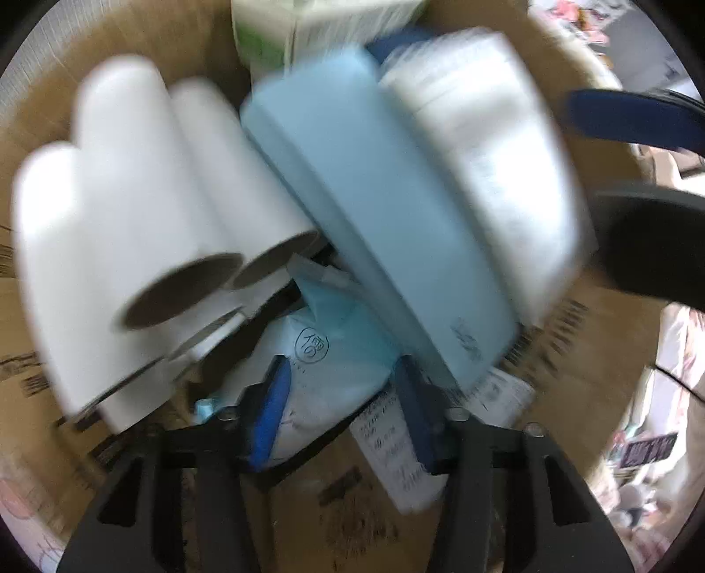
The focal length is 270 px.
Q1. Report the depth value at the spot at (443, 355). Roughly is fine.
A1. 11cm

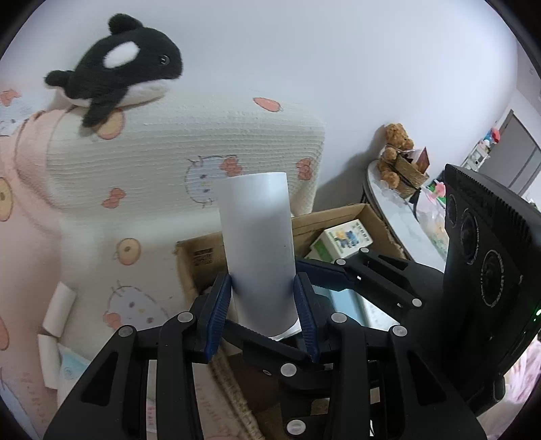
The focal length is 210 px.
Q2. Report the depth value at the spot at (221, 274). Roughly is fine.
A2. 12cm

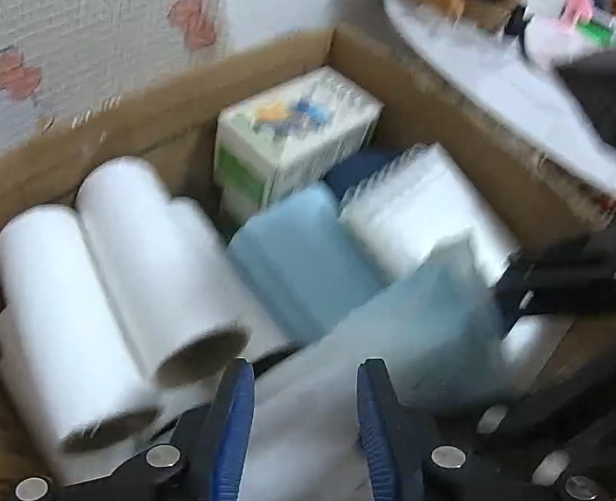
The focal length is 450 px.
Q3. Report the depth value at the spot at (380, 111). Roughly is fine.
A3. 26cm

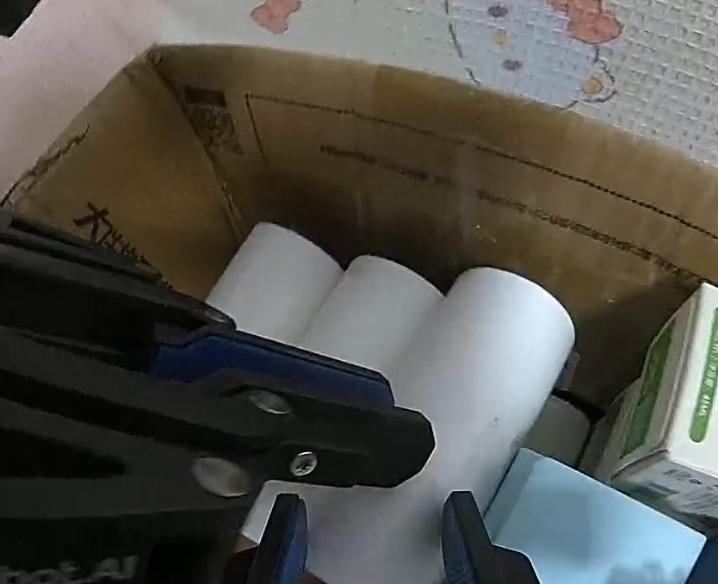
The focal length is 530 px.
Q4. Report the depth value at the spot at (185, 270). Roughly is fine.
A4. 22cm

